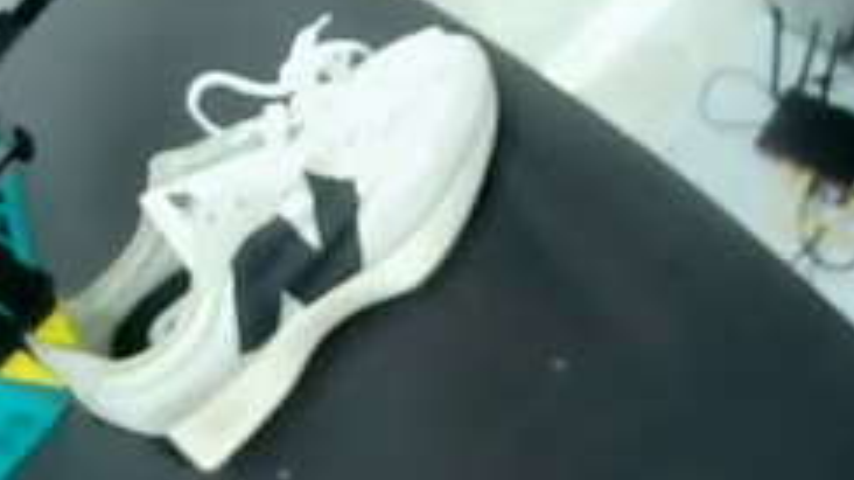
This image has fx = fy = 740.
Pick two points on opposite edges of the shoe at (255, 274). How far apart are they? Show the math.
Real size ≈ 25.1 cm
Opposite edges: (158, 433), (400, 38)
Size in pixels = sqrt((400 - 158)^2 + (433 - 38)^2) = 463 px
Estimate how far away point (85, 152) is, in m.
0.677
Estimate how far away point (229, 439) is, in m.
0.393
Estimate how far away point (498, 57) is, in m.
0.465
